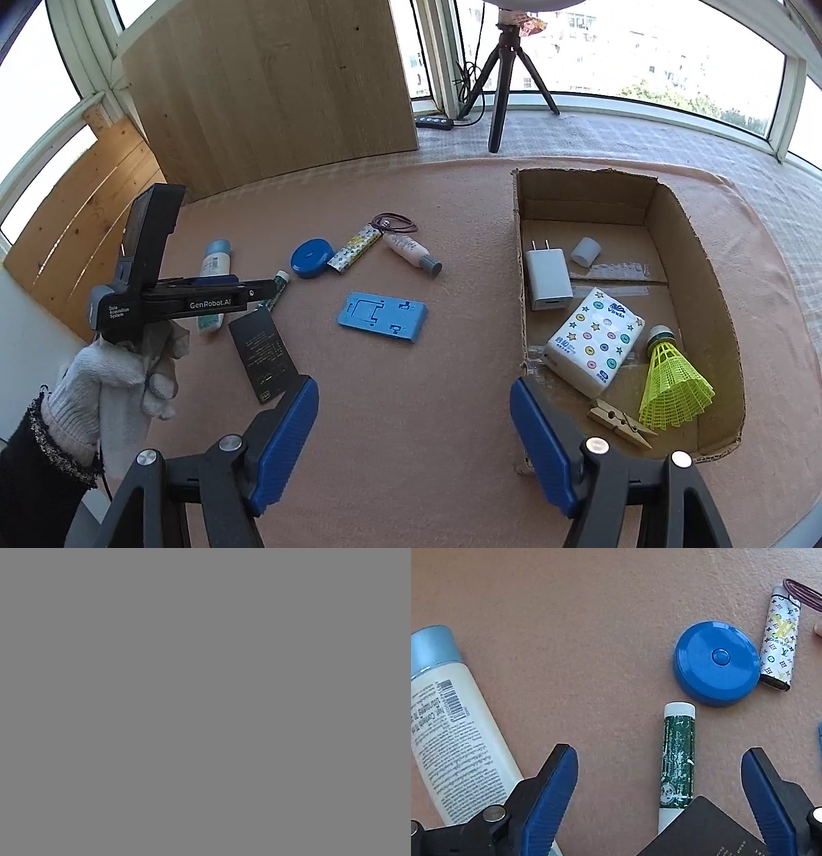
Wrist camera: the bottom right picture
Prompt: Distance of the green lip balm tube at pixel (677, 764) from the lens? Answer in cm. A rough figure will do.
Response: 14 cm

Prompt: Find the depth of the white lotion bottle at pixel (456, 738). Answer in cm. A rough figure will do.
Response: 12 cm

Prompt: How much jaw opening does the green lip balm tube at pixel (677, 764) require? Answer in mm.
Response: 16 mm

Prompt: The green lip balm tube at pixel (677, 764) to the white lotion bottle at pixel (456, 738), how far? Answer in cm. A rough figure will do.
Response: 10 cm

